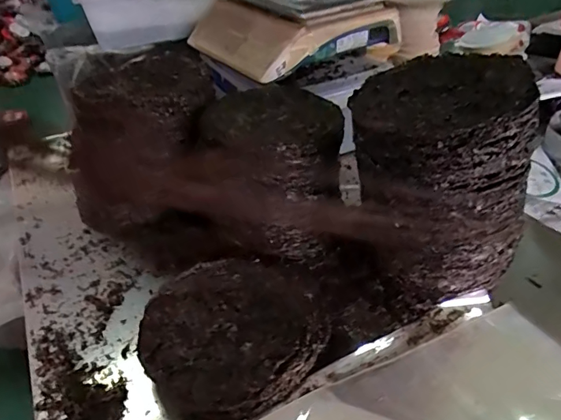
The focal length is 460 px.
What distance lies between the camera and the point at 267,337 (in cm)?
52.5

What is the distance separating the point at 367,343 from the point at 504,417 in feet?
0.523

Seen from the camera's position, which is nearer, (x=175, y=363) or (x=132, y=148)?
(x=175, y=363)

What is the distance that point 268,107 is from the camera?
67.2 cm

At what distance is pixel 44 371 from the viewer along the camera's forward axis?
1.846ft

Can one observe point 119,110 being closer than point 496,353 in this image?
No

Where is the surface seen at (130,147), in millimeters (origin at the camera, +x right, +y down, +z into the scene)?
(-216, -90, 655)

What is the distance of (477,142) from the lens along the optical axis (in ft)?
1.486

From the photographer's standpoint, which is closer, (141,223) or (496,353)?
(496,353)

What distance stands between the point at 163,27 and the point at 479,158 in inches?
33.50

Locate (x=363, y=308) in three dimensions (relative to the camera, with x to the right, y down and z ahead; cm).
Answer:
(11.1, 13.1, 60.5)

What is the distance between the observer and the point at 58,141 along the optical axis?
3.546ft

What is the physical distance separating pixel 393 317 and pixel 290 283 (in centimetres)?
14.0

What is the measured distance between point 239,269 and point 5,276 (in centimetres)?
101.8

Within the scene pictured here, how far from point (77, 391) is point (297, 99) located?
499 millimetres

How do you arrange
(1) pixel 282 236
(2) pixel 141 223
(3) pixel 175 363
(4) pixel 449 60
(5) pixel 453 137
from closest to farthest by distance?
(5) pixel 453 137
(3) pixel 175 363
(4) pixel 449 60
(1) pixel 282 236
(2) pixel 141 223

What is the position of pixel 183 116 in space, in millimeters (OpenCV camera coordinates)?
(-142, -138, 668)

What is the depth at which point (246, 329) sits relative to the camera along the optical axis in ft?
1.780

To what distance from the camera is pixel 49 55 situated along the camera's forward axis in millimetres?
1061

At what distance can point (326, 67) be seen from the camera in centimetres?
91.2

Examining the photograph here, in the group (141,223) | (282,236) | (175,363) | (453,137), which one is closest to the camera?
(453,137)

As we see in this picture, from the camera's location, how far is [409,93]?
0.546 m

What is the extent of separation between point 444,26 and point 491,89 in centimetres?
185.7
